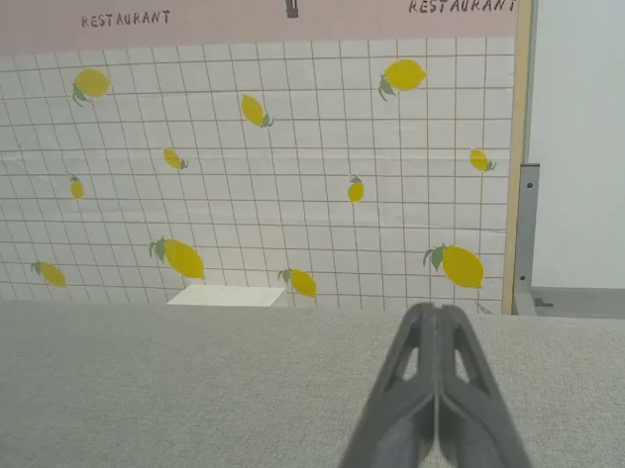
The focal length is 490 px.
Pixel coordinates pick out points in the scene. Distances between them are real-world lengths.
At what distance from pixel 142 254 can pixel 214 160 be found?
0.946 ft

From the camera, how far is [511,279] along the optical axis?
0.881 meters

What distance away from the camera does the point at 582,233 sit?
0.963 meters

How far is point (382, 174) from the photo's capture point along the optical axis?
907 millimetres

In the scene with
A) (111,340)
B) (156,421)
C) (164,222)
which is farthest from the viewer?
(164,222)

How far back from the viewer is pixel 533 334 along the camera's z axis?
1.256ft

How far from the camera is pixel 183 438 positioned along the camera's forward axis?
0.317m

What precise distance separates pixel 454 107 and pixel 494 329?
527 mm

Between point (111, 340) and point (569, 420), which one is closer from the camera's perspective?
point (569, 420)

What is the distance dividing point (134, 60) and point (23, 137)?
31.4cm

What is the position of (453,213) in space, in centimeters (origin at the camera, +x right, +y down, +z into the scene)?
(25.9, -3.9, 88.3)

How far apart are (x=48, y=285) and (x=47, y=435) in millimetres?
1017

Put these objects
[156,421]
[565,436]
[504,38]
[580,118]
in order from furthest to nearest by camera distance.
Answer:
[580,118]
[504,38]
[156,421]
[565,436]

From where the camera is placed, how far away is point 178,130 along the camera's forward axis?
1011mm

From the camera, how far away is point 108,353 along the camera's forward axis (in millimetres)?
438

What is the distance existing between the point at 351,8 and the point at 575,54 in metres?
0.424

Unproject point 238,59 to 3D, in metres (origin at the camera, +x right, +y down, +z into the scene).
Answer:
(-0.124, -0.304, 0.928)

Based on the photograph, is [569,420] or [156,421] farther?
[156,421]

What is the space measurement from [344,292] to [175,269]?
0.372 meters

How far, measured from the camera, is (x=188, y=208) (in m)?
1.065

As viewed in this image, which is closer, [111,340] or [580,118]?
[111,340]

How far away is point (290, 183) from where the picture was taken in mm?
974

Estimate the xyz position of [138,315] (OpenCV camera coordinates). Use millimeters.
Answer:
(-167, 82, 521)
